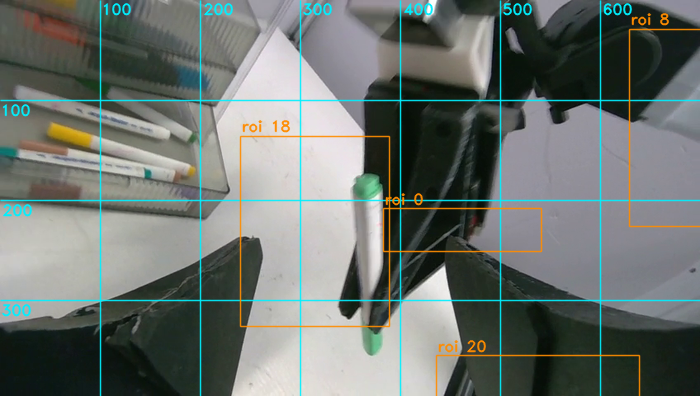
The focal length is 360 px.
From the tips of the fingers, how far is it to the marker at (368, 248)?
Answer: Approximately 32 mm
